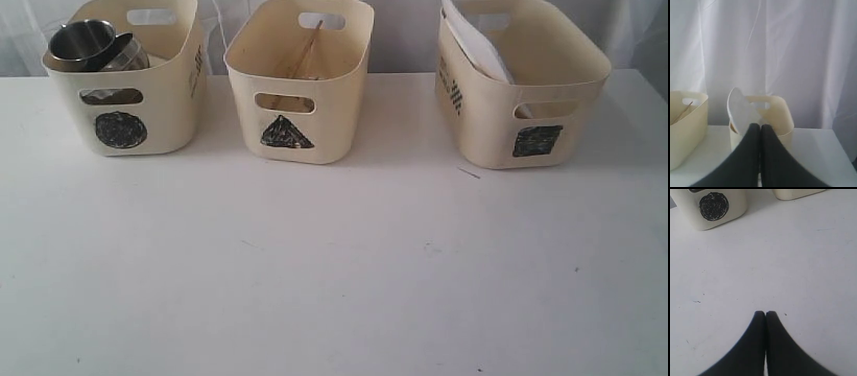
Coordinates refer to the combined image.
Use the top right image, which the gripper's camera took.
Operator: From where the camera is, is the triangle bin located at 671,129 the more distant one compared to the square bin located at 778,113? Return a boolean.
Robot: false
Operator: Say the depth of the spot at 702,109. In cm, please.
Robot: 65.2 cm
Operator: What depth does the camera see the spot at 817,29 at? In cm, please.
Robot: 69.6 cm
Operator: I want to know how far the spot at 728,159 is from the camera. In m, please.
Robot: 0.077 m
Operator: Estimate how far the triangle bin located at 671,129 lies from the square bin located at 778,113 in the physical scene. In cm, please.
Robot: 35.6 cm
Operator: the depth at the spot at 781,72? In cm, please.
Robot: 75.4 cm
